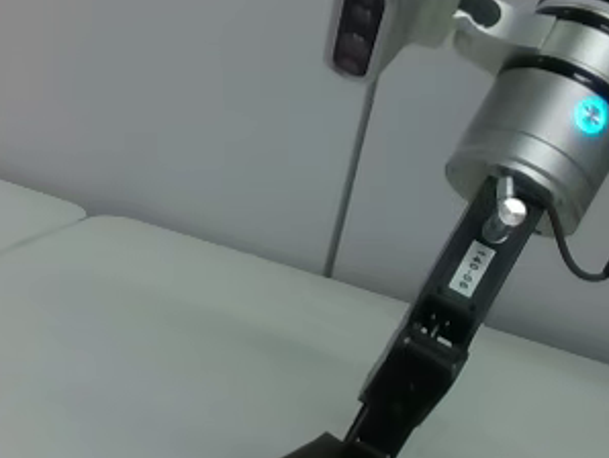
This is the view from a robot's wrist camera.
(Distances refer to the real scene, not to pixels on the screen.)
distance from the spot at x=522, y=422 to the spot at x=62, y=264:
30 cm
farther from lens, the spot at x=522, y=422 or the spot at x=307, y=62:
the spot at x=307, y=62
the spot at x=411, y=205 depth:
86 cm
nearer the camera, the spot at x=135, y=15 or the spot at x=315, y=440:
the spot at x=315, y=440
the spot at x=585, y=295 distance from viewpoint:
84 cm
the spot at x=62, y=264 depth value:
79 cm
